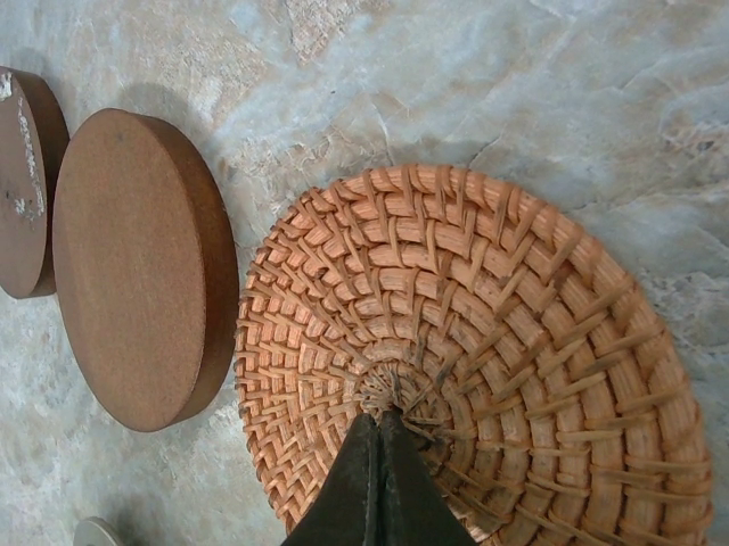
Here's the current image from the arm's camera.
Is the wicker coaster at (490,330) more than 4 centimeters from where the picture was taken? Return a boolean.
Answer: True
Find the depth of point (476,296). (in centimetres) Answer in a sentence.
Answer: It's roughly 8.1 centimeters from the lens.
Please compare point (551,521) and point (303,226) and say which is nearer to the camera. Tell me briefly.
Answer: Point (551,521).
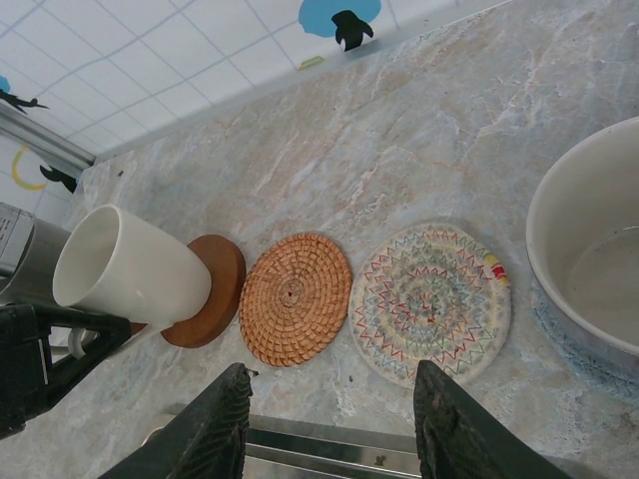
Is the round brown wooden coaster at (215,284) more than 26 centimeters from where the picture was taken? Return a boolean.
Answer: True
Find the depth of the white cup at (130,269). (in centimetres) Answer in a sentence.
Answer: It's roughly 27.8 centimeters from the lens.
Please compare the grey bowl at (589,259) and the orange woven coaster at (296,297) and say which is nearer to the camera. Tell me briefly.
Answer: The grey bowl.
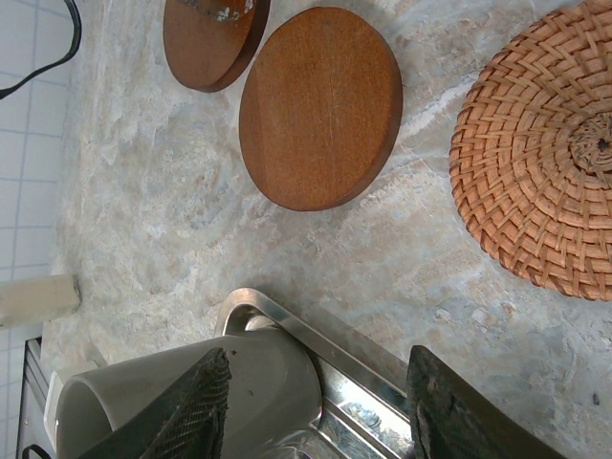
Is the grey cup at (273,382) more than 9 centimeters from where the picture was taken? Return a boolean.
Answer: True
Find the depth of point (534,145). (in centimetres) Answer in a sentence.
Answer: It's roughly 14.3 centimeters from the lens.
Please compare the wooden coaster at (320,105) and point (533,98) and say which is nearer to the camera. Tell me briefly.
Answer: Point (533,98).
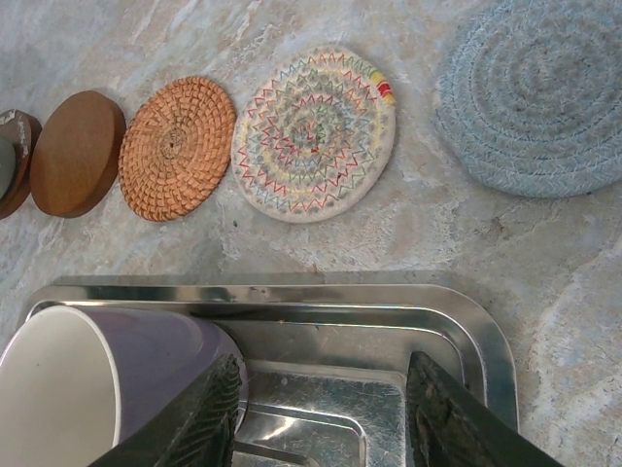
Is the purple cup at (146,360) more than 30 centimeters from where the picture was taken? Return a boolean.
Answer: False
Find the depth of the blue-grey coaster at (530,96). (in centimetres) Answer in a sentence.
Answer: It's roughly 17.1 centimeters from the lens.
Please compare point (556,112) and point (460,392) and say which is nearer to the camera. Tell me briefly.
Answer: Point (460,392).
